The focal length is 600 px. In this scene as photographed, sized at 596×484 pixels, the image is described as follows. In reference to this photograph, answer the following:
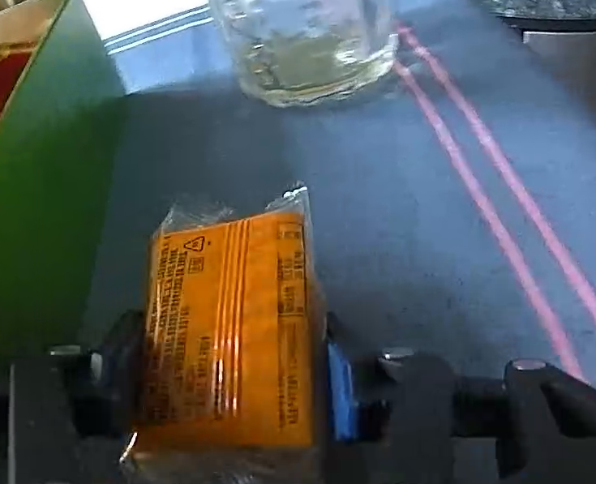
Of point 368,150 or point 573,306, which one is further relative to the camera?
point 368,150

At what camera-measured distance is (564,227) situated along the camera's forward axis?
0.536 feet

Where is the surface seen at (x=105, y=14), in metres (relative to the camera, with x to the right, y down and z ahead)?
(-0.210, -0.249, 0.606)

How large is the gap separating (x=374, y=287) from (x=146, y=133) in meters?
0.132

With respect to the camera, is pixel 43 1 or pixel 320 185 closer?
pixel 320 185

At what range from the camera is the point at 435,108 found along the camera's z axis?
214 millimetres

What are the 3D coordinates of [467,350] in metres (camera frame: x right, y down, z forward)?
(0.043, 0.028, 0.147)

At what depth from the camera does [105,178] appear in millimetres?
226

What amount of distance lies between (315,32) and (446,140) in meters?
0.060

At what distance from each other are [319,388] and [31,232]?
0.101 meters

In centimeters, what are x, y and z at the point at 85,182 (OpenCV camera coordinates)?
(-7.7, -2.1, 20.8)

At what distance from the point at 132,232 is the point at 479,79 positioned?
0.142 meters

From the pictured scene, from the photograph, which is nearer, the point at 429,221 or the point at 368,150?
the point at 429,221

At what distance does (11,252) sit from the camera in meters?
0.151

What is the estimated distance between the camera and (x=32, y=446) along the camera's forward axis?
0.064 meters

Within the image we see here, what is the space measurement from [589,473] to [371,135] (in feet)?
0.538

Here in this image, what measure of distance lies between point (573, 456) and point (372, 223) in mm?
124

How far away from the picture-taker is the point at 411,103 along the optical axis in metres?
0.220

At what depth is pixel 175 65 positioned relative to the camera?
0.284m

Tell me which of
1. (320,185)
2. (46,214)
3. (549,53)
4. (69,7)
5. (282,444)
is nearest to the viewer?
(282,444)

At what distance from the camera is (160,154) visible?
0.774 feet

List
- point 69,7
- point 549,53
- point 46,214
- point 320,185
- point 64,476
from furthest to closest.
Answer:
point 549,53, point 69,7, point 320,185, point 46,214, point 64,476

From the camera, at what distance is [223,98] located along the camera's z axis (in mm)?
253
